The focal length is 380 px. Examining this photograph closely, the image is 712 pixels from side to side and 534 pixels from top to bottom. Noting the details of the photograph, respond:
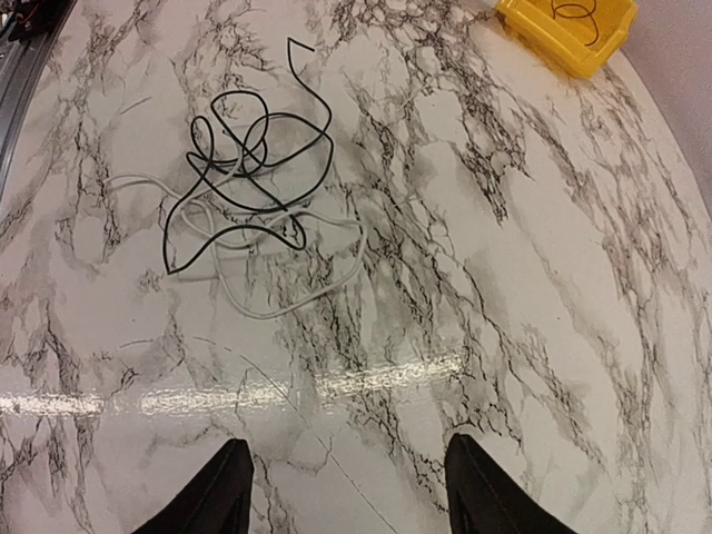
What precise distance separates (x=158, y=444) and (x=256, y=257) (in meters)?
0.127

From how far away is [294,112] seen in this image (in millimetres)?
266

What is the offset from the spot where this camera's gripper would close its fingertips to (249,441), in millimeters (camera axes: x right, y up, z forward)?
(-55, -46, 100)

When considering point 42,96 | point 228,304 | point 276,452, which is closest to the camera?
point 276,452

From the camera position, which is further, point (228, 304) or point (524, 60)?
point (524, 60)

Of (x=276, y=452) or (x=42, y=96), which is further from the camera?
(x=42, y=96)

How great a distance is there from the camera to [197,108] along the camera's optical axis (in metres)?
0.259

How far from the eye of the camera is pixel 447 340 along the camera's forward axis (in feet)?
0.739

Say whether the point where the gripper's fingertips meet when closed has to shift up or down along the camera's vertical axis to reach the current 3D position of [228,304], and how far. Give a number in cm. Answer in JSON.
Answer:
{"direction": "up", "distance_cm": 2.8}

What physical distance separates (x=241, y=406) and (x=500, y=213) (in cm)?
21.3

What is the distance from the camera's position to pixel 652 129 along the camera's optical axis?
1.084ft

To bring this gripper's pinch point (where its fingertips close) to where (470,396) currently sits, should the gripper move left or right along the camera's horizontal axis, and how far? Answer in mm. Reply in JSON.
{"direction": "right", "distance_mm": 74}

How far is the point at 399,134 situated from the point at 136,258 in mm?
202

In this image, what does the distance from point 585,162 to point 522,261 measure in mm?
135

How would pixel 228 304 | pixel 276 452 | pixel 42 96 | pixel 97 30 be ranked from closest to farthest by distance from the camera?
1. pixel 276 452
2. pixel 228 304
3. pixel 42 96
4. pixel 97 30

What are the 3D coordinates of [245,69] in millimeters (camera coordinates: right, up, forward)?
(-82, 158, 277)

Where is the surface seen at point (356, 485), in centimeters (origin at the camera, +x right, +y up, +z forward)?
(0.5, -12.4, 19.2)

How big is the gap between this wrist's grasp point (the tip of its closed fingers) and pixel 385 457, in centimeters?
12.2

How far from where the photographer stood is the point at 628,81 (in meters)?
0.355

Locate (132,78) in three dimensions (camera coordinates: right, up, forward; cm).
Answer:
(-18.1, 15.7, 26.4)

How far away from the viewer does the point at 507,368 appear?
0.223 metres

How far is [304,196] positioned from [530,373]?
0.185 m

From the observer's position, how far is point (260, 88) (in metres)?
0.271

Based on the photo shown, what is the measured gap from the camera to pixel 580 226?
0.266m

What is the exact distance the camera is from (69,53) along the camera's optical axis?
0.888ft

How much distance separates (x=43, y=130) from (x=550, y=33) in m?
0.477

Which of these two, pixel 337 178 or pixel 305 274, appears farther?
pixel 337 178
